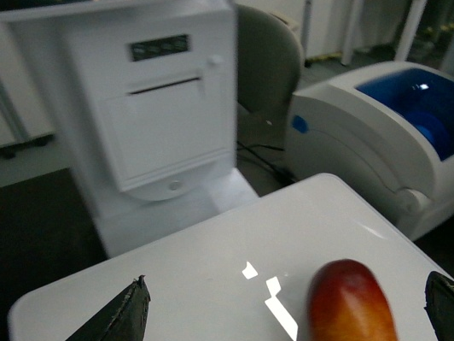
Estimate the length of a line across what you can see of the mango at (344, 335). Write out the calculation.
Actual span ≈ 5.6 cm
Opposite edges: (312, 340), (394, 328)
Span in the image = √((394 - 312)² + (340 - 328)²) = 83 px
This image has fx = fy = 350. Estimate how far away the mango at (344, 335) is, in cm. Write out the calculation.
Distance from the camera = focal length · actual span / span in the image = 350 · 5.6 / 83 = 23.6 cm
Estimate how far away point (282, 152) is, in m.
0.57
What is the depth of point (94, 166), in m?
0.34
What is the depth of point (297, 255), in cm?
33.9
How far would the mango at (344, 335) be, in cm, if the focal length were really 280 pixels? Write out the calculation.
Distance from the camera = focal length · actual span / span in the image = 280 · 5.6 / 83 = 18.9 cm
